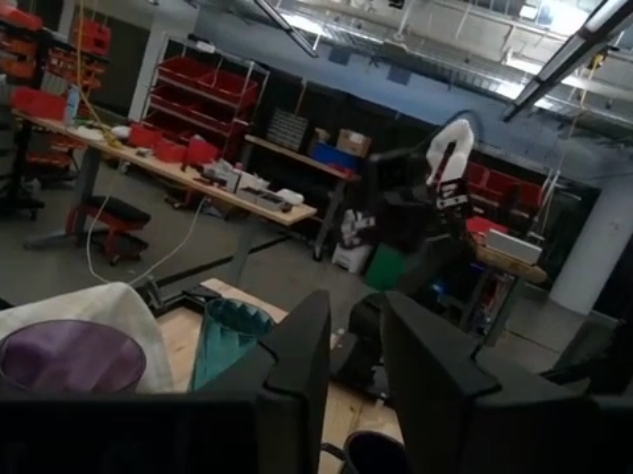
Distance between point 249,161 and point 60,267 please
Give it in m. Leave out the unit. 2.82
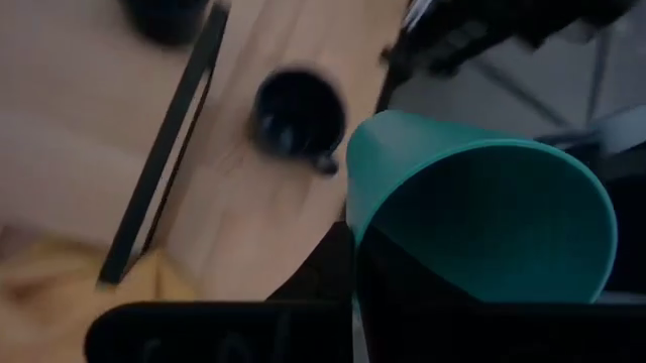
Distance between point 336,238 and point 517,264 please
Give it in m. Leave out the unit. 0.09
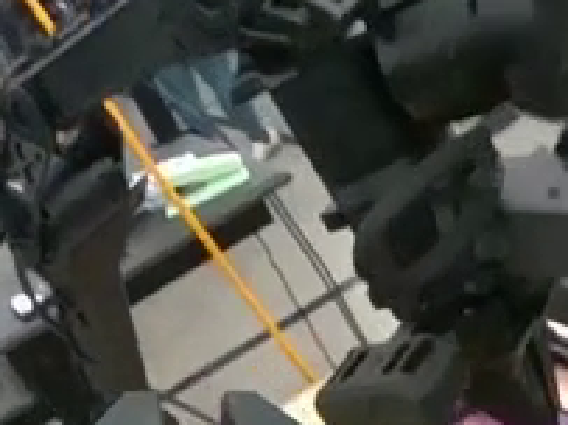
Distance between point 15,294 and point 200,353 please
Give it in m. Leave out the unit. 1.82
